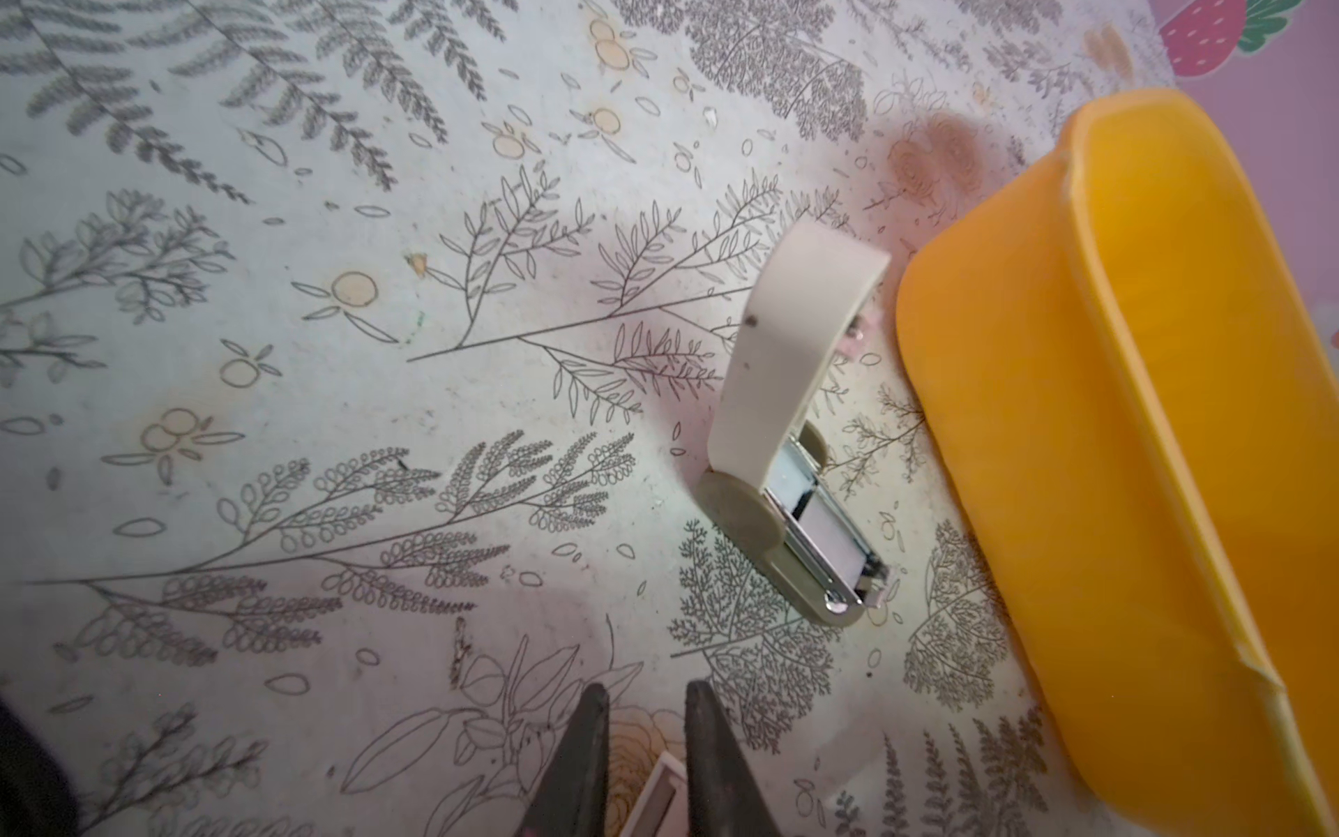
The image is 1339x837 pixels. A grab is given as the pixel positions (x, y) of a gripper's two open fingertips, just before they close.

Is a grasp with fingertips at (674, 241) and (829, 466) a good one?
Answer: Yes

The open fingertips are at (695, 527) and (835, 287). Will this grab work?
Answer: Yes

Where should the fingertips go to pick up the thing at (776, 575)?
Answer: [[675, 233], [836, 464]]

